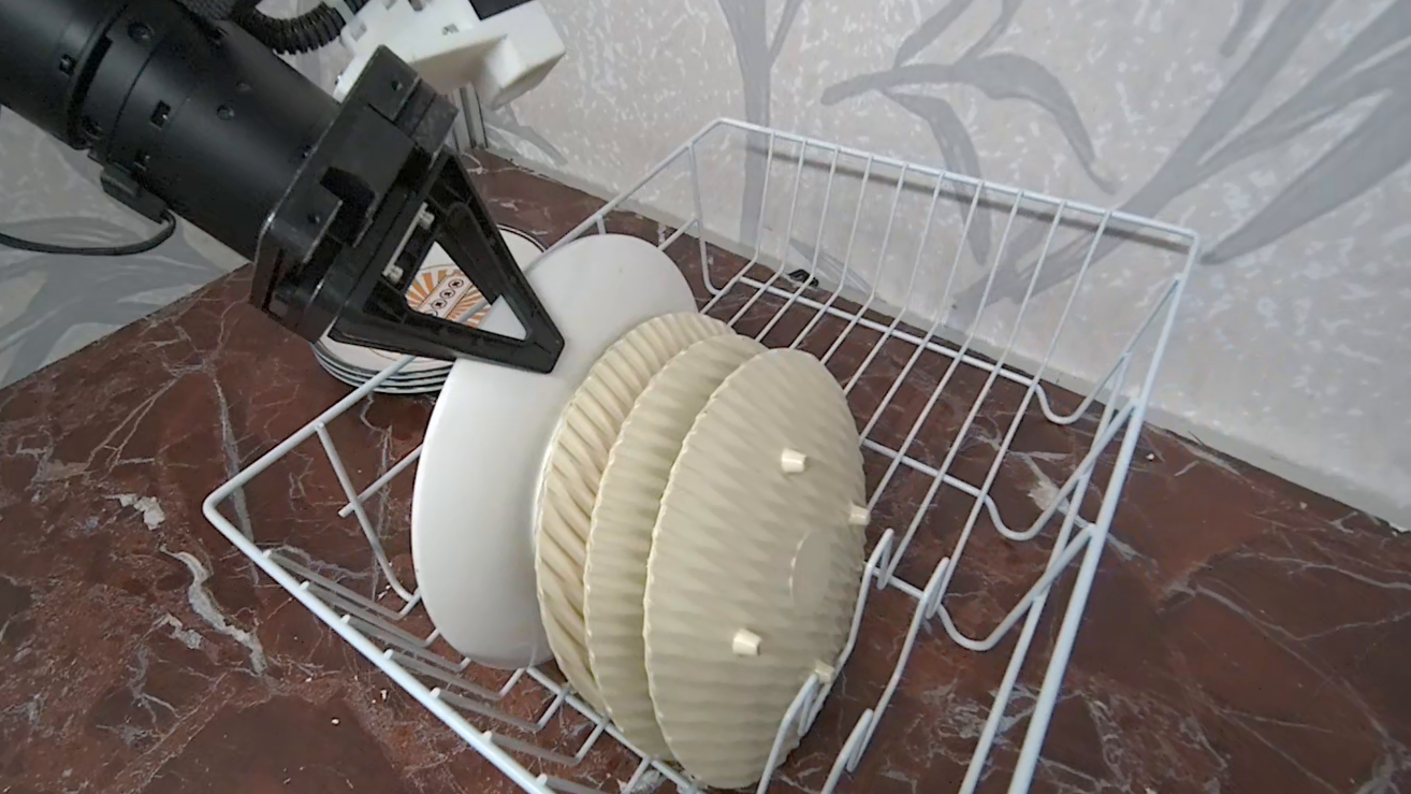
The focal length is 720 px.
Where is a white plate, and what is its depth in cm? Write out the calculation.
Pixel: (606, 284)
Edges: (448, 639), (614, 234)
Span in pixels = sqrt((614 - 448)**2 + (639 - 234)**2) = 438 px
True span ~ 17.4 cm
Depth = focal length * true span / span in pixels = 720 * 17.4 / 438 = 28.6 cm
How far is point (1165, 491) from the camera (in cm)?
44.8
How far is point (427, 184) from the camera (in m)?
0.236
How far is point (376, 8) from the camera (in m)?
0.259
